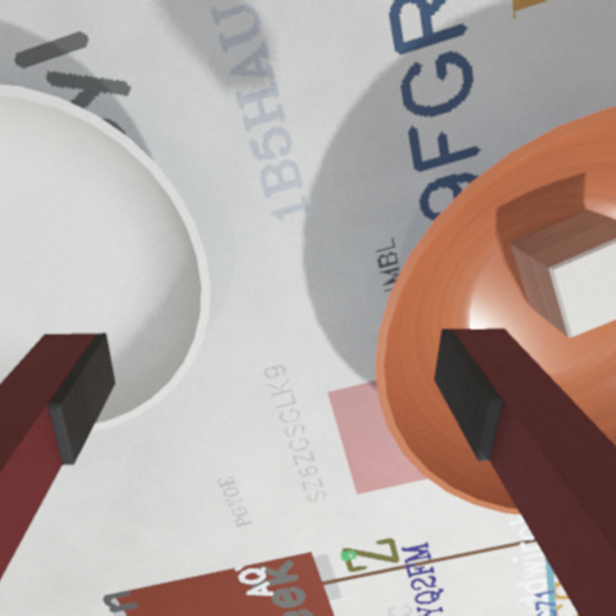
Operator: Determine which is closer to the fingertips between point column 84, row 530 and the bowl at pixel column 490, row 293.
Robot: the bowl at pixel column 490, row 293
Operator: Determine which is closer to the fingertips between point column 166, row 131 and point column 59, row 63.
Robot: point column 166, row 131
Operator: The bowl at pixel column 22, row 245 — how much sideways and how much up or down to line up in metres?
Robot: left: 0.095 metres; up: 0.001 metres
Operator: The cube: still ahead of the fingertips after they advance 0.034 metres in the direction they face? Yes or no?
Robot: yes
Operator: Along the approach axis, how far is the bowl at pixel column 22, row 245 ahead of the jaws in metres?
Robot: about 0.079 metres
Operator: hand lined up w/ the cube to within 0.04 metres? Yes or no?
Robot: no
